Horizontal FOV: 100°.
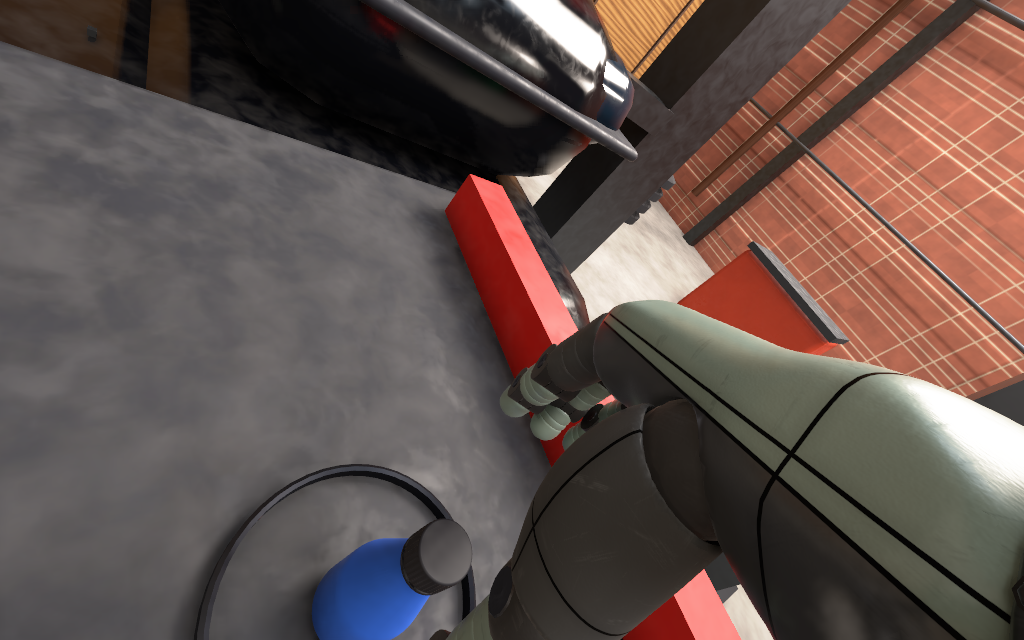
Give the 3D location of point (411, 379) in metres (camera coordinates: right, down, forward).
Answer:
(-0.096, 0.057, 0.410)

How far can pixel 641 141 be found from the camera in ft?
5.496

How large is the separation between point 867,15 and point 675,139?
172.77 inches

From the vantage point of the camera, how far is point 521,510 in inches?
15.57

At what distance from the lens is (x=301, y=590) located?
0.263m

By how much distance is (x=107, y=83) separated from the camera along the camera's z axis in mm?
405

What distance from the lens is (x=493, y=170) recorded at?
1.094 m

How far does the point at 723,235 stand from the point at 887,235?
148.0 cm

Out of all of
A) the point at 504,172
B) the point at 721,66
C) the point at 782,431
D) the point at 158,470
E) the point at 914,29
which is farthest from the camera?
the point at 914,29

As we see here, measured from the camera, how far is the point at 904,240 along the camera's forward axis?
12.432 feet

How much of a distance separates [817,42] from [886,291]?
271.2cm

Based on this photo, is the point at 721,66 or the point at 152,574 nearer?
the point at 152,574

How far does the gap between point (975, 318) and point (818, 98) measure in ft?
8.359

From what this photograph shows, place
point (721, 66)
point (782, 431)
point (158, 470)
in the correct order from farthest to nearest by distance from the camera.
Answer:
point (721, 66) > point (158, 470) > point (782, 431)

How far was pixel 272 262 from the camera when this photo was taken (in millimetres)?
395

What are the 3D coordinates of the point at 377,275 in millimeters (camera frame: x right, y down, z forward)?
(-146, -48, 467)

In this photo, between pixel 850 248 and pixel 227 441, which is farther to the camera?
pixel 850 248

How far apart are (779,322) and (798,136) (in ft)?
8.650

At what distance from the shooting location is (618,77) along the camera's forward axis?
3.239 feet

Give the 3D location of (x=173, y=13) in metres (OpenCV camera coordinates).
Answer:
(-0.625, -0.566, 0.796)

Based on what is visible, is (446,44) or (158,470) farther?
(446,44)

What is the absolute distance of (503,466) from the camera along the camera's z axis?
0.413 meters

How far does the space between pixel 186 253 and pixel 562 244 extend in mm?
1801
